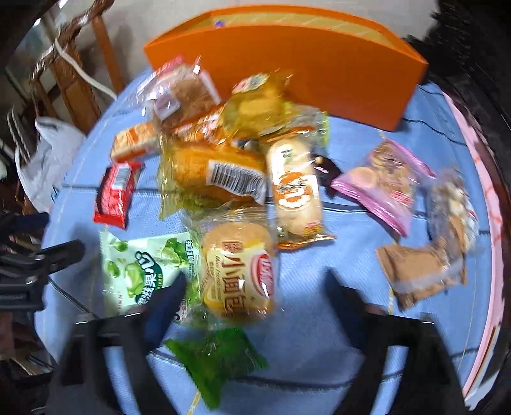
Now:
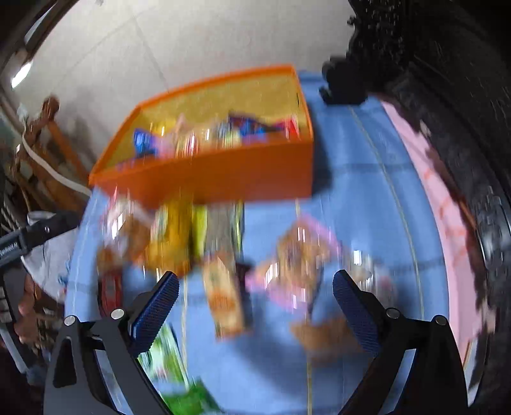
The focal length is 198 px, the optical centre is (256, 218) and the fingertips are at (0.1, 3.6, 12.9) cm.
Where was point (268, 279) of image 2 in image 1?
[365, 178]
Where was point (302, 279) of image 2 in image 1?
[403, 187]
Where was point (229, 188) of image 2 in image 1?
[320, 91]
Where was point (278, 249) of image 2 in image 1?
[370, 159]
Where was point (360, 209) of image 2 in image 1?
[433, 158]
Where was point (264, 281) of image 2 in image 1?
[360, 180]
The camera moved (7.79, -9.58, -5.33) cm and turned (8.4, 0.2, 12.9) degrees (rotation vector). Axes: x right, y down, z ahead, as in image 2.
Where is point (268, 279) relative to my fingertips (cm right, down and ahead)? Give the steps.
In image 1: (365, 178)
Lens distortion: too large to triangulate
Estimated depth ~ 20.8 cm
Right of the camera ~ 1.3 cm
Down from the camera ~ 6.6 cm
Offset = (right, down, depth) - fingertips = (1.3, 6.6, 20.8) - (0.1, 3.6, 12.9) = (1.2, 3.0, 7.9) cm
Between the fingers? no
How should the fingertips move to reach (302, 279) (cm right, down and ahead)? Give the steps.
In image 1: (403, 187)
Lens distortion: too large to triangulate
Estimated depth ~ 19.7 cm
Right of the camera ~ 4.8 cm
Down from the camera ~ 6.4 cm
Offset = (right, down, depth) - fingertips = (4.8, 6.4, 19.7) - (0.1, 3.6, 12.9) = (4.7, 2.8, 6.8) cm
Between the fingers? no
